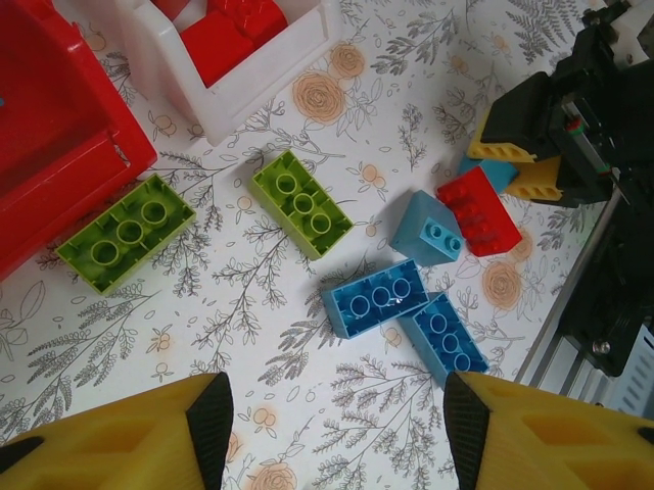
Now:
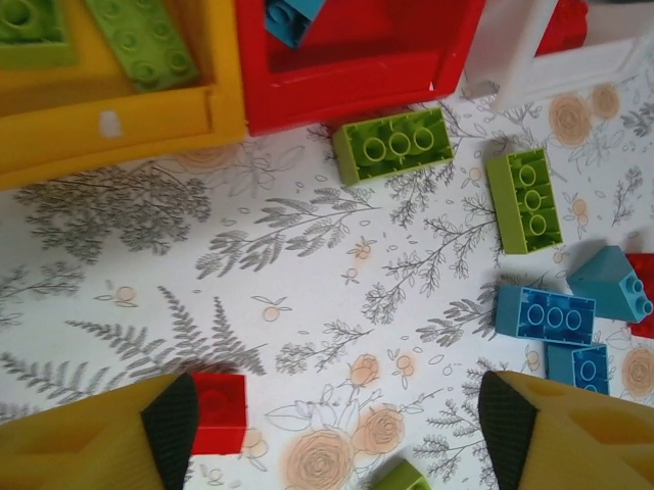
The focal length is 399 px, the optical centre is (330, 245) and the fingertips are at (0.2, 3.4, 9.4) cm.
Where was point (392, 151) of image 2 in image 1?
[125, 243]
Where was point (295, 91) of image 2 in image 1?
out of view
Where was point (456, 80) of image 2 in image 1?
[147, 145]
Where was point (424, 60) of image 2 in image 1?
[94, 149]
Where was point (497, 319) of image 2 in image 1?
[332, 324]
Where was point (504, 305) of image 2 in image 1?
[330, 311]
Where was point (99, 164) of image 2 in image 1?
out of view
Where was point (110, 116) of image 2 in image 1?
out of view
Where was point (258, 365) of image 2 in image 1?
out of view
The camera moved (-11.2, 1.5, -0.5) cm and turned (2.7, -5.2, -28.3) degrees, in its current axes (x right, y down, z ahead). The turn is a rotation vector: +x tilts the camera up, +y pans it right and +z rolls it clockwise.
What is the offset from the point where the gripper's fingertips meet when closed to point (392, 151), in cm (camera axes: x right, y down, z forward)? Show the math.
Same point in image 1: (125, 243)
Lens distortion: small
With the camera's turn undone = (125, 243) rotated by (-2.7, 5.2, 28.3) degrees = (188, 177)
Parallax in x = 188 - 392 = -204 px
Pixels from centre = 188 - 330 = -142 px
Depth = (focal length * move right - pixels from centre * move ahead) / parallax = (399 * (-11.2) - (-142) * (-0.5)) / (-204) = (-4468.8 - 71) / (-204) = -4539.8 / (-204) = 22.3 cm
Right of the camera = (x - centre x) * depth / focal length = (392 - 330) * 22.3 / 399 = 3.5 cm
Down from the camera = (y - centre y) * depth / focal length = (151 - 245) * 22.3 / 399 = -5.3 cm
Offset = (right, down, depth) - fingertips = (3.5, -5.3, 22.3) - (0.2, 3.4, 9.4) = (3.3, -8.7, 12.9) cm
Between the fingers? no
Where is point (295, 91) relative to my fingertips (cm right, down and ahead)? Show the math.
Same point in image 1: out of view, so can't triangulate
Depth by eye ≈ 18.2 cm
Right of the camera = (x - centre x) * depth / focal length = (295 - 330) * 18.2 / 399 = -1.6 cm
Down from the camera = (y - centre y) * depth / focal length = (91 - 245) * 18.2 / 399 = -7.0 cm
Offset = (right, down, depth) - fingertips = (-1.6, -7.0, 18.2) - (0.2, 3.4, 9.4) = (-1.8, -10.4, 8.8) cm
Between the fingers? no
